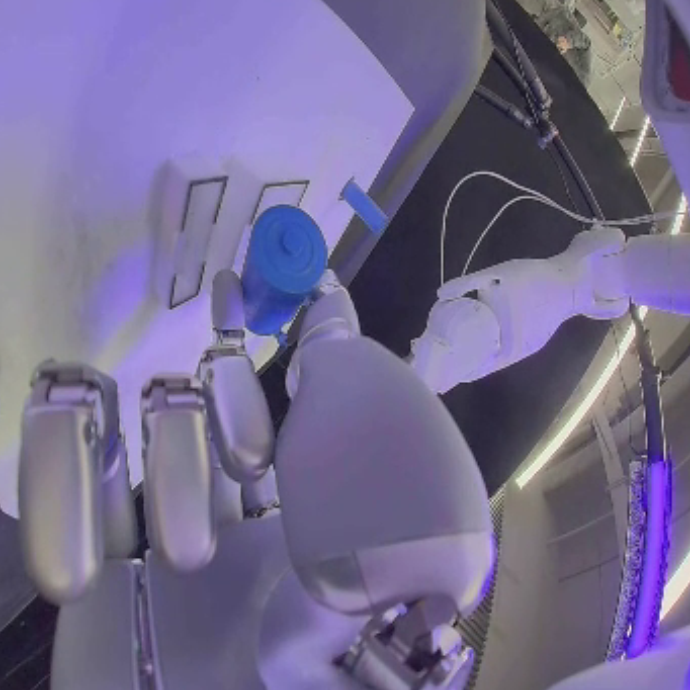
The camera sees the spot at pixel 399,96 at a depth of 21 cm.
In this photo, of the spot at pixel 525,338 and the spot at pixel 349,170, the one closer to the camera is the spot at pixel 349,170.
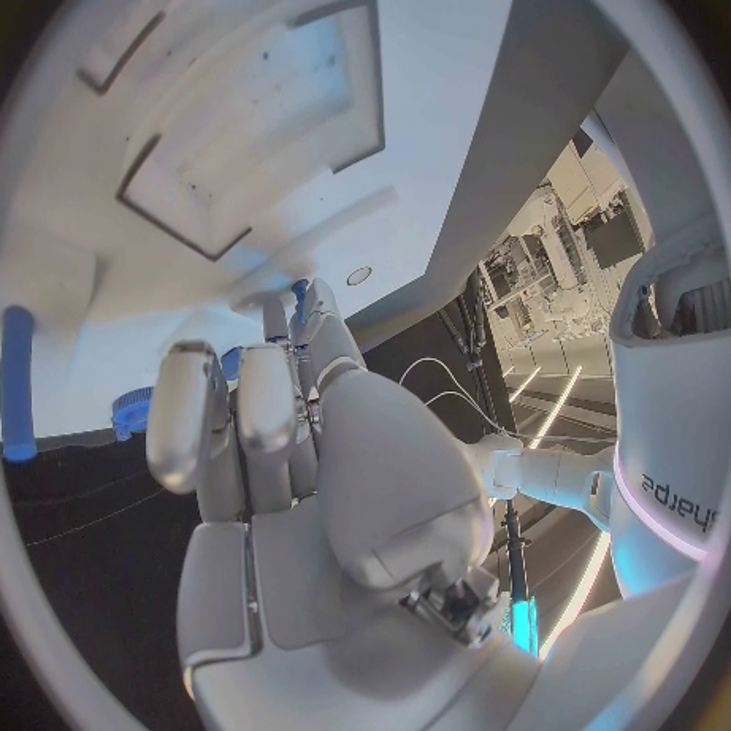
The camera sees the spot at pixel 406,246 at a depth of 17 cm.
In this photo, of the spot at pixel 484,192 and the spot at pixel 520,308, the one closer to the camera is the spot at pixel 484,192.
